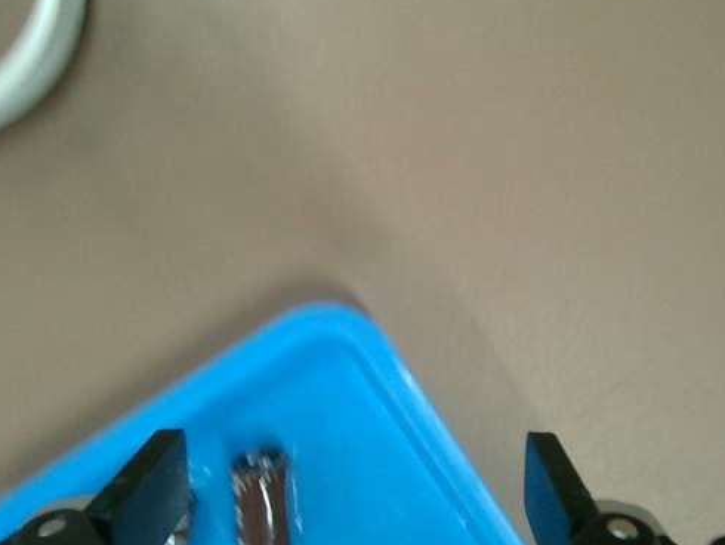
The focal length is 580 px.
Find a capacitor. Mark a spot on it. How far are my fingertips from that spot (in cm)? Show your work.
Where the fingertips would meet: pixel (356, 463), depth: about 16.4 cm
Capacitor: pixel (265, 533), depth: about 27.2 cm
Forward = object depth - fingertip depth = 27.2 - 16.4 = 10.8 cm
Right of the fingertips: about -5.0 cm
Down from the fingertips: about 7.5 cm
Total distance = sqrt(forward^2 + right^2 + down^2) = sqrt(10.8^2 + (-5.0)^2 + 7.5^2) = 14.1 cm
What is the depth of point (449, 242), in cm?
30.1
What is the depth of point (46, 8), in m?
0.265
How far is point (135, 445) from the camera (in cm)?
27.2
